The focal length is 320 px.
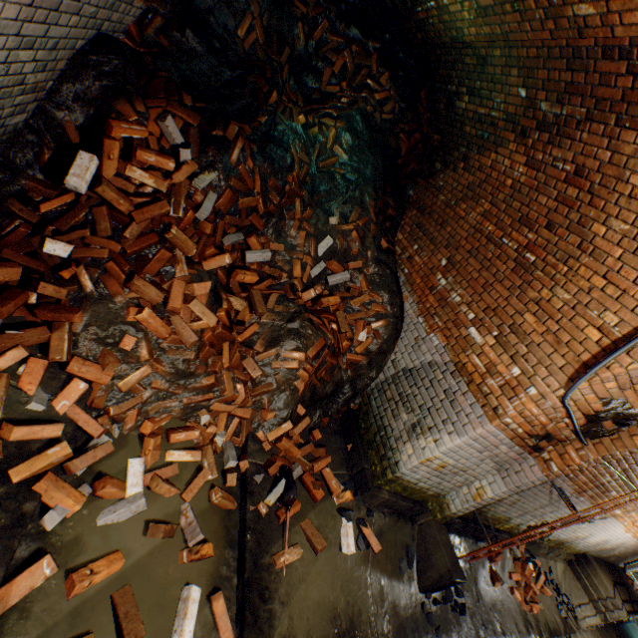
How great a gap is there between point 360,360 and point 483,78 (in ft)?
13.2

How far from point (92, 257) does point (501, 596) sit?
8083mm

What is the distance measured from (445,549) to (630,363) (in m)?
3.22

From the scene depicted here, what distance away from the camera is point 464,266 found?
14.7ft

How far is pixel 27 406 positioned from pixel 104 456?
64cm

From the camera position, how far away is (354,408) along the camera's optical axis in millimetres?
4723

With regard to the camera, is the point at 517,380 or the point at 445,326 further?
the point at 445,326

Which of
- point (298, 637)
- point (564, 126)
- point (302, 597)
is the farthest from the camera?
point (564, 126)

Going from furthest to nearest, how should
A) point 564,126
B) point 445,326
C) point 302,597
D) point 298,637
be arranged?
point 445,326 > point 564,126 > point 302,597 > point 298,637

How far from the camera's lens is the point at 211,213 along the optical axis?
336 cm

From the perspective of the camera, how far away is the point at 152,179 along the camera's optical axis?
9.23 feet

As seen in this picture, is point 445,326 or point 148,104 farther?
point 445,326

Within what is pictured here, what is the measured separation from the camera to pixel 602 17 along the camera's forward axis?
2.25 meters

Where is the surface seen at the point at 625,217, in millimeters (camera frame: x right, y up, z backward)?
(2626, 867, -2732)

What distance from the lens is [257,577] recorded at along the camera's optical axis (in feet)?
9.09

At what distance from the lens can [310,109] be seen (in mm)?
4988

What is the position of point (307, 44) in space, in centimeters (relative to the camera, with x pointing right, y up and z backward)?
(-17, 409, -475)

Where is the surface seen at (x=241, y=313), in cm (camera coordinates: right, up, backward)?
(-96, 7, -396)

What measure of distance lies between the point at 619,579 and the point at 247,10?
17.9m

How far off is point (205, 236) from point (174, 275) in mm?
613

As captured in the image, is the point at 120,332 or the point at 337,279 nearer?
the point at 120,332

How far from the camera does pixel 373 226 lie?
4.84 metres

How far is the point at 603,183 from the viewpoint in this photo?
9.45 ft
